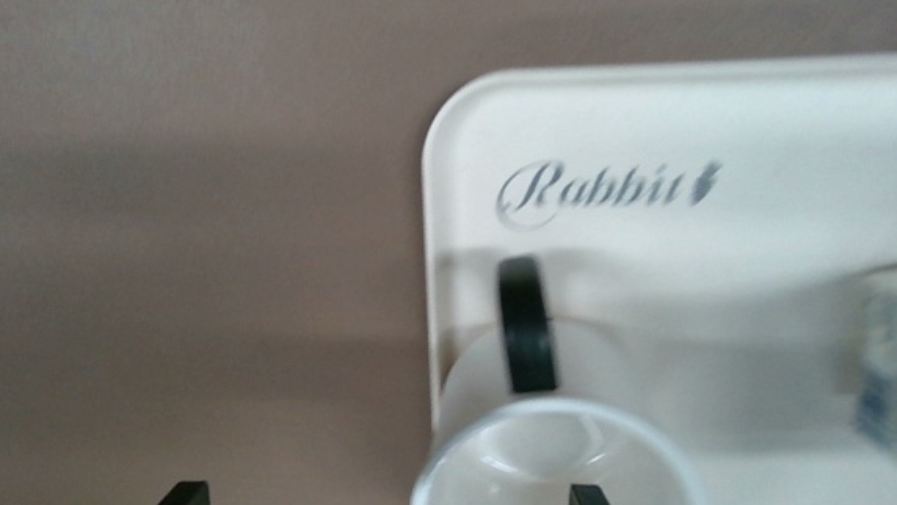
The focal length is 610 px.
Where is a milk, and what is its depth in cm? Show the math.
Position in the image: (893, 377)
Edges: (889, 270), (889, 452)
Size in the image = 452 - 270 = 182 px
Physical size ~ 7.0 cm
Depth = focal length * physical size / size in the image = 610 * 7.0 / 182 = 23.5 cm
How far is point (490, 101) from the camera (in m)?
0.239
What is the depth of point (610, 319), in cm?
26.3
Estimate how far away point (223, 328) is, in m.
0.289
